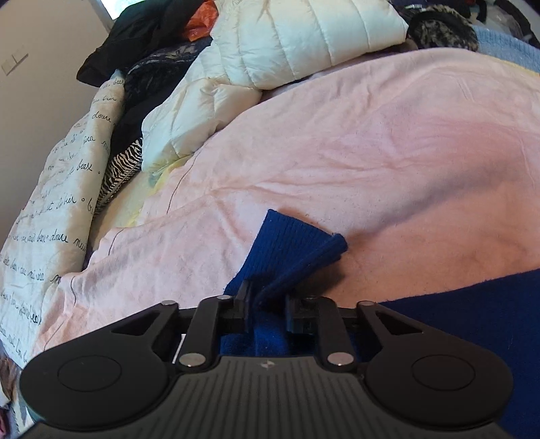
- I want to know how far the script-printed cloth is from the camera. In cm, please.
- 36.0 cm.
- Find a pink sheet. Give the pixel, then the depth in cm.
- <371, 152>, 19.4 cm
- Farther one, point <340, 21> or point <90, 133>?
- Point <90, 133>.
